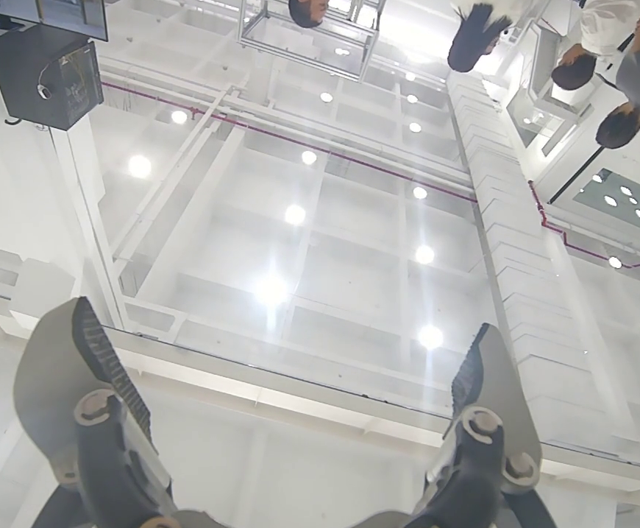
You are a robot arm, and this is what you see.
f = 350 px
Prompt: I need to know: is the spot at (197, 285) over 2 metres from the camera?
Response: Yes

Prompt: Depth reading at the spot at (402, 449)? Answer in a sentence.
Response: Along the camera's viewing axis, the spot at (402, 449) is 2.68 metres out.

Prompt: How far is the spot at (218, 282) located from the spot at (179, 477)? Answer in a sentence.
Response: A straight line from the spot at (218, 282) to the spot at (179, 477) would be 1.66 metres long.

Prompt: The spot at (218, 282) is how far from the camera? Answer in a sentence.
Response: The z-distance from the camera to the spot at (218, 282) is 3.25 metres.

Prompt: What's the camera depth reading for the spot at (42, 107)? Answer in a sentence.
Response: The depth of the spot at (42, 107) is 1.47 metres.

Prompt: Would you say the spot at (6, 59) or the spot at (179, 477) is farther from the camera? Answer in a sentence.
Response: Between the spot at (6, 59) and the spot at (179, 477), the object deeper in the scene is the spot at (179, 477).

